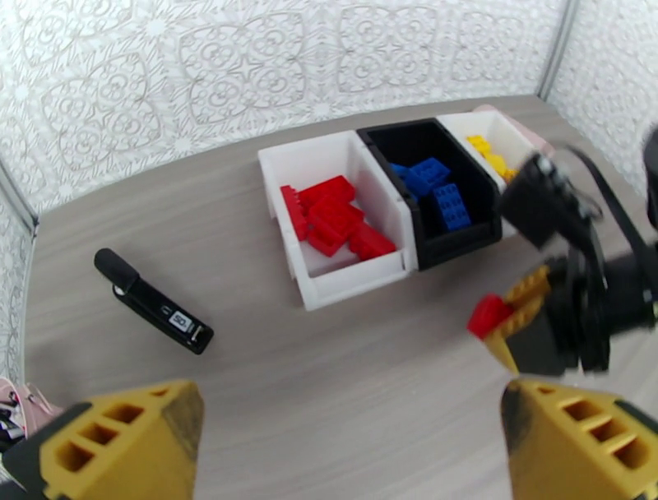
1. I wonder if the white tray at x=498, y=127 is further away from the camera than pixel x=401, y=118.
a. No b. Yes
a.
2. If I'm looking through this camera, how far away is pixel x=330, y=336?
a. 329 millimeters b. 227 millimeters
a.
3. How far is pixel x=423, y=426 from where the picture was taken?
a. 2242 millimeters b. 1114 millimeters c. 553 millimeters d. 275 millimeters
d.
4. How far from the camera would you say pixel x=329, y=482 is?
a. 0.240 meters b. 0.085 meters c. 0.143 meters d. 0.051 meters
a.
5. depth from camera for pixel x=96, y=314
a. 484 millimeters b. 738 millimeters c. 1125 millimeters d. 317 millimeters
d.
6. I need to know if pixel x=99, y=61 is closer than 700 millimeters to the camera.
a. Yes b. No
a.
